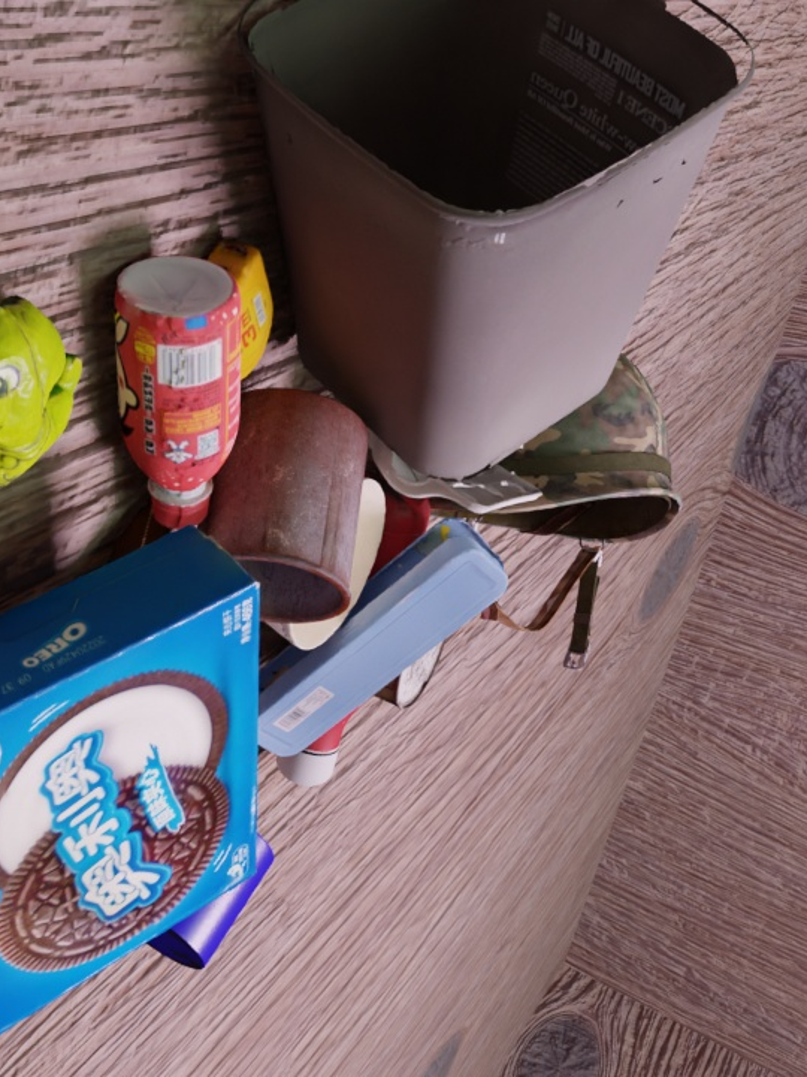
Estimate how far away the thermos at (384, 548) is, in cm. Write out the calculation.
Edges: (386, 487), (279, 769)
Physical span parallel to the image plane: about 21.6 cm
Apparent span = sqrt((386 - 279)^2 + (769 - 487)^2) = 302 px
Focal length: about 1370 px
Depth = focal length * physical span / apparent span = 1370 * 21.6 / 302 = 98.0 cm
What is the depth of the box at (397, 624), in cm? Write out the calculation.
Edges: (258, 738), (490, 547)
Physical span parallel to the image plane: about 20.5 cm
Apparent span = sqrt((490 - 258)^2 + (738 - 547)^2) = 301 px
Depth = focal length * physical span / apparent span = 1370 * 20.5 / 301 = 93.3 cm
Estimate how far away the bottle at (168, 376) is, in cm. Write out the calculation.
Edges: (175, 255), (184, 527)
Physical span parallel to the image plane: about 13.4 cm
Apparent span = sqrt((184 - 175)^2 + (527 - 255)^2) = 272 px
Depth = focal length * physical span / apparent span = 1370 * 13.4 / 272 = 67.5 cm
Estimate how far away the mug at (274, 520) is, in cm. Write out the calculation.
Edges: (284, 388), (284, 623)
Physical span parallel to the image plane: about 13.2 cm
Apparent span = 623 - 388 = 235 px
Depth = focal length * physical span / apparent span = 1370 * 13.2 / 235 = 77.0 cm
